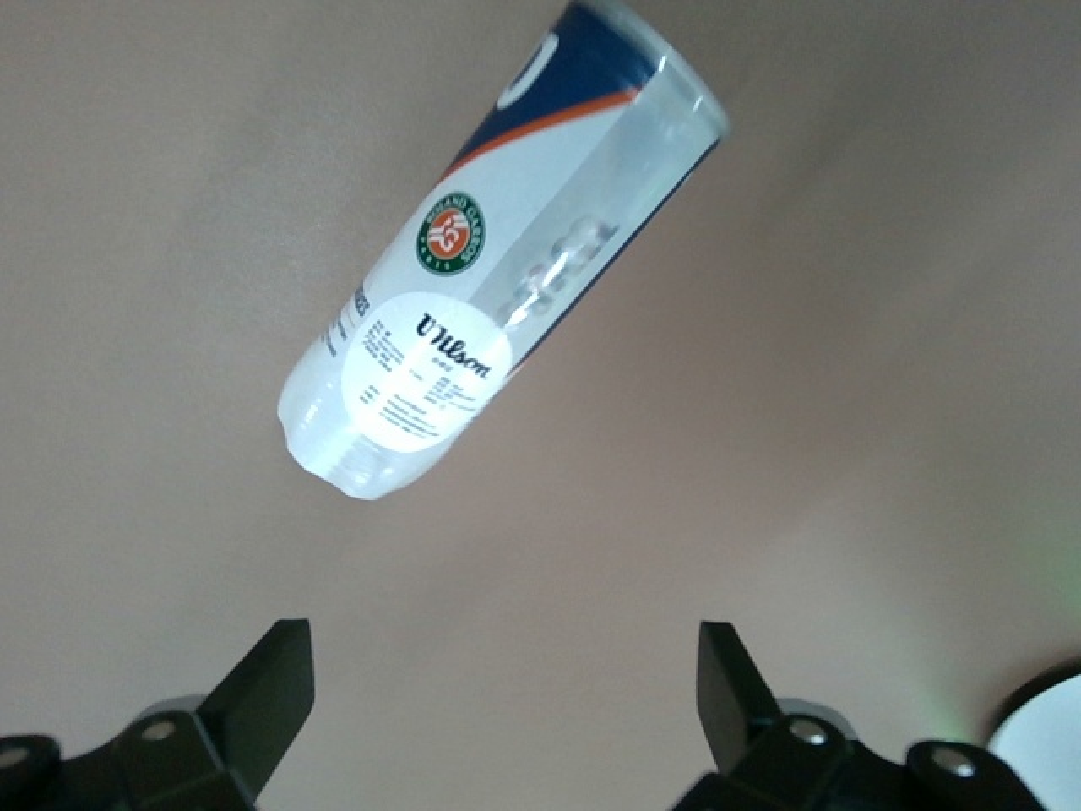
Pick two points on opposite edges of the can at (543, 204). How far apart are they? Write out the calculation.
True span ≈ 20.7 cm
Edge pixels: (333, 484), (667, 42)
Apparent span = sqrt((667 - 333)^2 + (484 - 42)^2) = 554 px
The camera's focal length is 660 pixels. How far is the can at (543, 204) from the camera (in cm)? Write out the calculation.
Distance = focal length * true span / apparent span = 660 * 20.7 / 554 = 24.7 cm
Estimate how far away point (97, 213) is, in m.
0.278
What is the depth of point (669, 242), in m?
0.307
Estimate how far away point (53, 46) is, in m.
0.250
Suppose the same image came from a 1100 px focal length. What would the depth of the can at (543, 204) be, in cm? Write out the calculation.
Distance = focal length * true span / apparent span = 1100 * 20.7 / 554 = 41.1 cm
